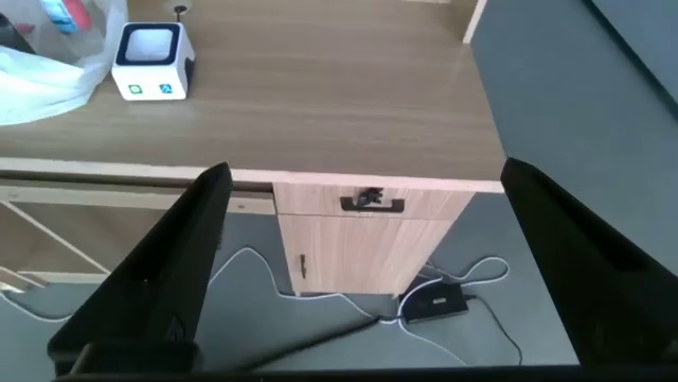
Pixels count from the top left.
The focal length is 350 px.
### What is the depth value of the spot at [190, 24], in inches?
23.3

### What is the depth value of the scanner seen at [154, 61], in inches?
18.9

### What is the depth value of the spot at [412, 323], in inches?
43.0

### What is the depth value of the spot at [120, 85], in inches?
18.7

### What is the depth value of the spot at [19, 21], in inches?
19.5

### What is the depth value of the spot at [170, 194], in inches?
20.4

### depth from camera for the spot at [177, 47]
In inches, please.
19.3

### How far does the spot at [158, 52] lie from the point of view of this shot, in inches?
19.7

